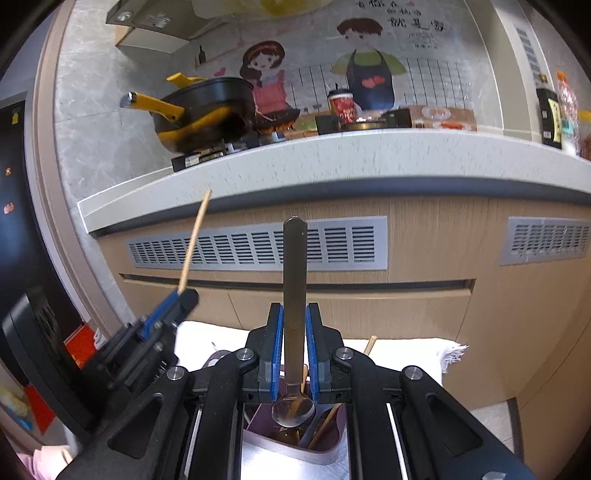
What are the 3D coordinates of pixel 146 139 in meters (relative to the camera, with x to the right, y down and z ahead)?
(-0.596, -0.449, 0.694)

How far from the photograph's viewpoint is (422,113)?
60.2 cm

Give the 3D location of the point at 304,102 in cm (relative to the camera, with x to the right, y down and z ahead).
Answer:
(3.9, -54.5, 70.9)

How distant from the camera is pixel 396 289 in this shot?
33.2 centimetres

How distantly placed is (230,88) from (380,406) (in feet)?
2.10

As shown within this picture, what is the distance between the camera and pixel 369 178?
0.26 meters

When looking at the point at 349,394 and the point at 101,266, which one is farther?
the point at 101,266

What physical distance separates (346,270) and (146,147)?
884mm

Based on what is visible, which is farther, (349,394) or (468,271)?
(468,271)

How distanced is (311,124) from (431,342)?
0.78 metres

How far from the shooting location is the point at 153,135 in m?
0.73

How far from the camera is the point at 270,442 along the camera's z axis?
0.528 ft

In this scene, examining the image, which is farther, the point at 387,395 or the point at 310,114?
the point at 310,114

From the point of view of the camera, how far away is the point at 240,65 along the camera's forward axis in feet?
2.23

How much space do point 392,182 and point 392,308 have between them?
200 mm

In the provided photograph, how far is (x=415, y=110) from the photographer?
60.5cm

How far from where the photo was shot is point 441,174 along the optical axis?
0.21m

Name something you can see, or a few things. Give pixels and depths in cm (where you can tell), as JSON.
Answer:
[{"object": "spoon", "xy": [294, 295], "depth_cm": 10.3}, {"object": "gas hob", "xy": [221, 149], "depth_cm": 54.6}, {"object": "purple holder", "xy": [296, 449]}, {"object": "dark sauce bottle", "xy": [549, 113]}, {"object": "pale speckled stone worktop", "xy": [331, 163], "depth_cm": 24.3}, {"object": "red paper cup", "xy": [342, 106], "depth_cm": 61.4}]
